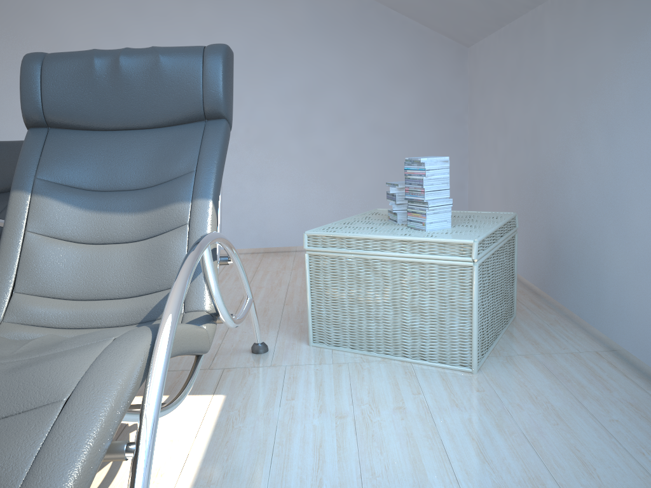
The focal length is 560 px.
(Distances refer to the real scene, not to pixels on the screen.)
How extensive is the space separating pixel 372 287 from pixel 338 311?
21 centimetres

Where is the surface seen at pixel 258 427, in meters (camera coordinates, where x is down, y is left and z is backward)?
(0.59, 0.21, -1.80)

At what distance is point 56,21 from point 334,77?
211 centimetres

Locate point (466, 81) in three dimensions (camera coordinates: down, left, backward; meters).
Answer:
(-1.24, -1.08, -4.30)

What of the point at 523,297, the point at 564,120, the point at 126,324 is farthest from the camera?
the point at 523,297

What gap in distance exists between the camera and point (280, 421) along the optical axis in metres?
1.83

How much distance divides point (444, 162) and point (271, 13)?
2538 millimetres

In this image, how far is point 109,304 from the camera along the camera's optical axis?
66.7 inches

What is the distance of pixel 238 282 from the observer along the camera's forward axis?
3.64 metres

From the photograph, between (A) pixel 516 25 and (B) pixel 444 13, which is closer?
(A) pixel 516 25

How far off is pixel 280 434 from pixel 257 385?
0.38 m

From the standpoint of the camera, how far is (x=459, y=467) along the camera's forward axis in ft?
5.04

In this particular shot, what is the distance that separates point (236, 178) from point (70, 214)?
2641mm

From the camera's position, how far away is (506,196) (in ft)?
11.6

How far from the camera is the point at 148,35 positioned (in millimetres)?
4225

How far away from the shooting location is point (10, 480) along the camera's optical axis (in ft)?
2.52

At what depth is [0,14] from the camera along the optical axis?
4.19m

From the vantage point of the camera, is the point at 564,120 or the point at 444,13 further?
the point at 444,13

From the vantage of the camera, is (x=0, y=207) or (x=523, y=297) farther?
(x=523, y=297)

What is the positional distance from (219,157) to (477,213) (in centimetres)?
134

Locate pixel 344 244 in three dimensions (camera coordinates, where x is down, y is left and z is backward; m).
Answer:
(0.00, -0.08, -2.31)

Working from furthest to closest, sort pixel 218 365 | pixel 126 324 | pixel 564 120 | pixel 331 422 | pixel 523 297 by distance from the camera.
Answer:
pixel 523 297 > pixel 564 120 > pixel 218 365 > pixel 331 422 > pixel 126 324

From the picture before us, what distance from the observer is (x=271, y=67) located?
14.0 ft
